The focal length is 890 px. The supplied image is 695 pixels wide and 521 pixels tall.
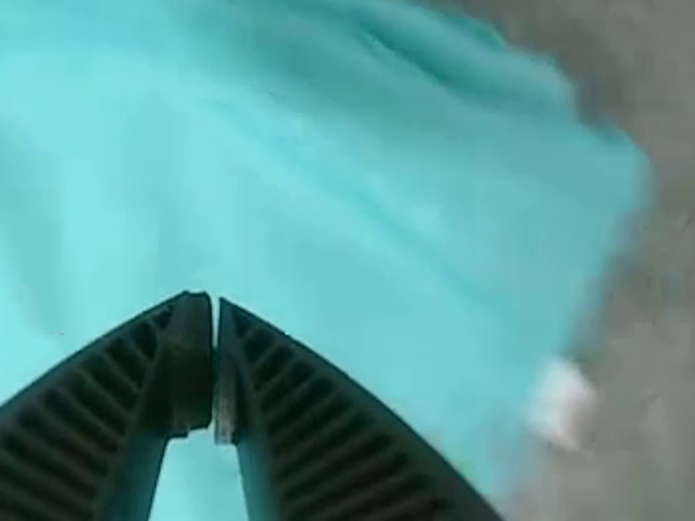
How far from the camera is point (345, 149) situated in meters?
0.180

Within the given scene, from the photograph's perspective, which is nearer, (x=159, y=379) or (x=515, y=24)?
(x=159, y=379)

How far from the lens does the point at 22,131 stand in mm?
187

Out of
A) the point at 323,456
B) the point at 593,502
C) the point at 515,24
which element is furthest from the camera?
the point at 593,502

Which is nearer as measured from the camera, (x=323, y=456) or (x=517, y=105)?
(x=323, y=456)

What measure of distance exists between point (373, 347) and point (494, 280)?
0.029 meters

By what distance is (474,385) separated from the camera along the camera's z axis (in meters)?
0.196

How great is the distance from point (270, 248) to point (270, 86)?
1.38 inches

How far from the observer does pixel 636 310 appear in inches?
7.48

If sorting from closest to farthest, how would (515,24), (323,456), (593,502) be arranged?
(323,456)
(515,24)
(593,502)

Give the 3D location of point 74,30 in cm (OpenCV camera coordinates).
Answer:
(-5.6, -4.7, 17.7)

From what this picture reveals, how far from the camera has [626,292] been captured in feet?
0.620

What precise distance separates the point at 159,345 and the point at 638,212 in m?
0.108

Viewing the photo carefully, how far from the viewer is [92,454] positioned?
98 millimetres

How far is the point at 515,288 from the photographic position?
0.188 meters

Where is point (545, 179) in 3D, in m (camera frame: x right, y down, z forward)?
(0.039, -0.016, 0.181)

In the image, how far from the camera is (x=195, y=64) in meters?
0.176

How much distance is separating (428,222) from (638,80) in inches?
1.94

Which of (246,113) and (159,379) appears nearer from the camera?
(159,379)

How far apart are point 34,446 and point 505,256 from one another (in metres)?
0.113

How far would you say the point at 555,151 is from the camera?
7.07 inches

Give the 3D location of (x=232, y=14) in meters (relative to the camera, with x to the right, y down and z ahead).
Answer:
(-0.023, -0.049, 0.175)
